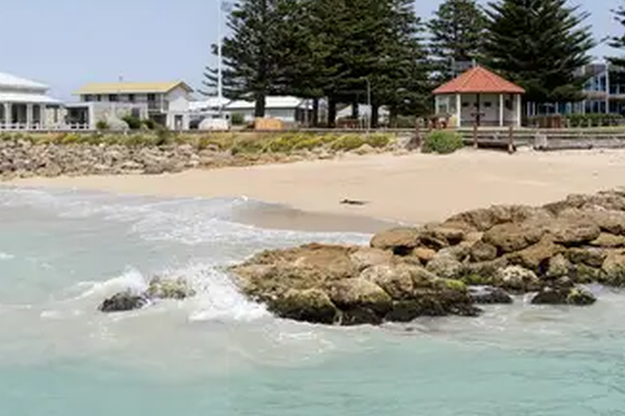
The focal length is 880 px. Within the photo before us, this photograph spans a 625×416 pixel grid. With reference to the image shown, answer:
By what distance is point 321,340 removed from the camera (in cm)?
1000

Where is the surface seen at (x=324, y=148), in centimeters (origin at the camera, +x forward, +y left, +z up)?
(3580, -49, 243)

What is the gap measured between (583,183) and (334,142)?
46.5ft

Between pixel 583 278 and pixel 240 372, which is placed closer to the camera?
pixel 240 372

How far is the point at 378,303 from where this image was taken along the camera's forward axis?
11032 mm

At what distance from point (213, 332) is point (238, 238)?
6690mm

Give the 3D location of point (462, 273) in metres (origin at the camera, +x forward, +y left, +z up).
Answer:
(12.95, -2.15, -0.93)

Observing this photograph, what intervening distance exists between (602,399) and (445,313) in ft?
9.61

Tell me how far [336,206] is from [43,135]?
27.4 m

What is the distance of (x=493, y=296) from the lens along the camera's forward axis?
11908 millimetres

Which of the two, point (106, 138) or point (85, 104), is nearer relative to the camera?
point (106, 138)

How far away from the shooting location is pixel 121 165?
35.6 m

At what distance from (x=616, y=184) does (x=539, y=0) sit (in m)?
27.7

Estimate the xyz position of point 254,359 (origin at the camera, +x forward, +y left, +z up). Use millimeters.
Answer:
(9338, 622, -1588)

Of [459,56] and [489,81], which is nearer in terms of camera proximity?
[489,81]

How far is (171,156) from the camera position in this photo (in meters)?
37.3

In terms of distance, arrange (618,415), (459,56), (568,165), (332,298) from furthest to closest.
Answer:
(459,56)
(568,165)
(332,298)
(618,415)

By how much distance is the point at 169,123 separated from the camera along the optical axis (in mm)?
62498

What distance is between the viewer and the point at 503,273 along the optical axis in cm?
1281

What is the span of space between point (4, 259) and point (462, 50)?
49945 mm

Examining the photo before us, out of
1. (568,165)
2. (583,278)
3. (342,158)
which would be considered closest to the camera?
(583,278)

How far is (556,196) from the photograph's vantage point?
21.4m

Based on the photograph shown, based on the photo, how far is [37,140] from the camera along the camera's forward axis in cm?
4343
